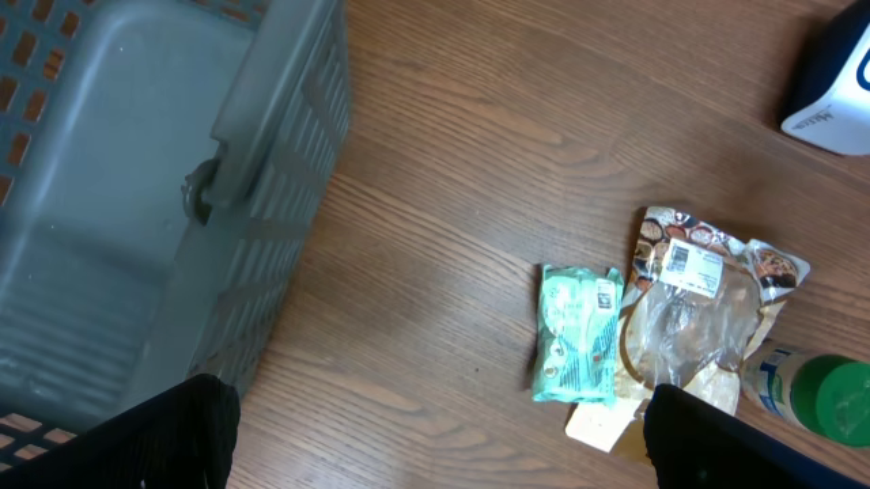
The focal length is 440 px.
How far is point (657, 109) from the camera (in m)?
0.419
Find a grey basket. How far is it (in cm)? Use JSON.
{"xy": [155, 86], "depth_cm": 38.1}
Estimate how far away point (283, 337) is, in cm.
40.2
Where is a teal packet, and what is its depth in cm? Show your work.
Position in the image: (581, 294)
Edge pixels: (573, 401), (582, 269)
Size in the image = sqrt((582 - 573)^2 + (401 - 269)^2) = 132 px
Actual size ≈ 11.4 cm
Depth = focal length * actual size / size in the image = 440 * 11.4 / 132 = 38.0 cm
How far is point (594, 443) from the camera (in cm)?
40.4
